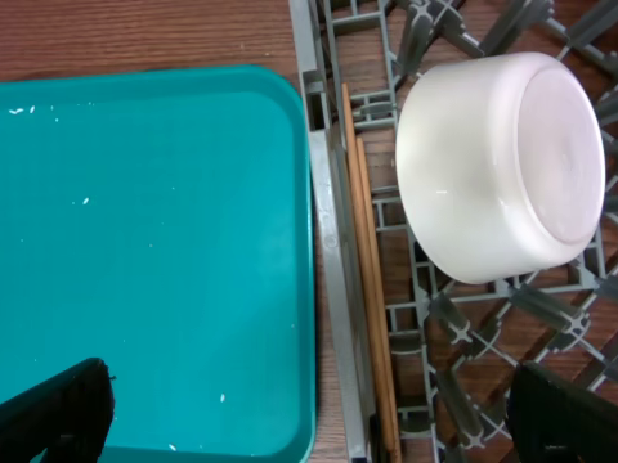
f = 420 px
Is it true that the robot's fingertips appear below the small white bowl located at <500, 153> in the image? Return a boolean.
True.
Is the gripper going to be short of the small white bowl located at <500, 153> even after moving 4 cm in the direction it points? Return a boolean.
true
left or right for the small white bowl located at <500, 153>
Confirmed: right.
